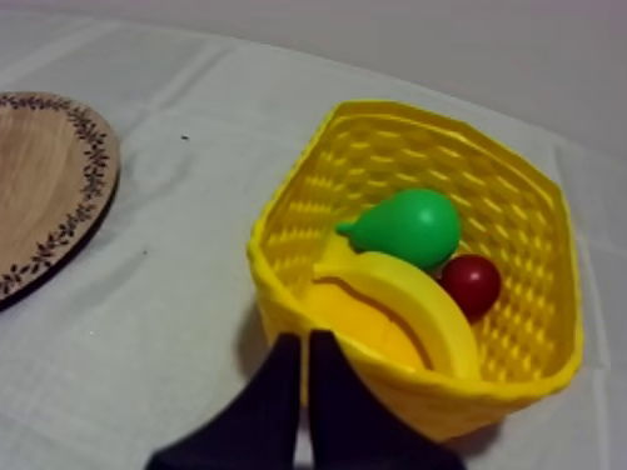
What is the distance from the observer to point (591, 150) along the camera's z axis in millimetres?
587

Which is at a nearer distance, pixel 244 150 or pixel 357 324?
pixel 357 324

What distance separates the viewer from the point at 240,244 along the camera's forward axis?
35.7 centimetres

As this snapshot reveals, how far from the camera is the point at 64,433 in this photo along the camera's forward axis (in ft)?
0.760

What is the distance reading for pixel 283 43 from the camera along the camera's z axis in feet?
1.987

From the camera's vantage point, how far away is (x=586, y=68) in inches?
21.02

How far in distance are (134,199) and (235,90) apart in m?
0.199

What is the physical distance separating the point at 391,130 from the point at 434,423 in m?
0.212

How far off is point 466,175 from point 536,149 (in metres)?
0.256

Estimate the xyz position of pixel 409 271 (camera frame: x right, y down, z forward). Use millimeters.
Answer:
(66, 25, 328)

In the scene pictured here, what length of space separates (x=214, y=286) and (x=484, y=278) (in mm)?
187

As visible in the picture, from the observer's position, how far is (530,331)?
0.274 metres

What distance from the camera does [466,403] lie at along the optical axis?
187mm

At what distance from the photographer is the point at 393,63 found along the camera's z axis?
0.594 metres

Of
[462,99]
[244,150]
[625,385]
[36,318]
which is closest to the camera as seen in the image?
[36,318]

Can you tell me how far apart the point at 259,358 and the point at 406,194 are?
15.5 centimetres

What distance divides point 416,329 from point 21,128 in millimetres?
402

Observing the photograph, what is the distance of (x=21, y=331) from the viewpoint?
10.57 inches

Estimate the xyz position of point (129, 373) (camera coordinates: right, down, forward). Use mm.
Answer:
(-110, 82, 268)

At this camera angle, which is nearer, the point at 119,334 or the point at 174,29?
the point at 119,334

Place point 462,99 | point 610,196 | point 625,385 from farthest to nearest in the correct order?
point 462,99 → point 610,196 → point 625,385

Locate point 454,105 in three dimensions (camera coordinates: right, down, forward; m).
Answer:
(0.177, -0.163, 0.579)

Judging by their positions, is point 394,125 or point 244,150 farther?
point 244,150
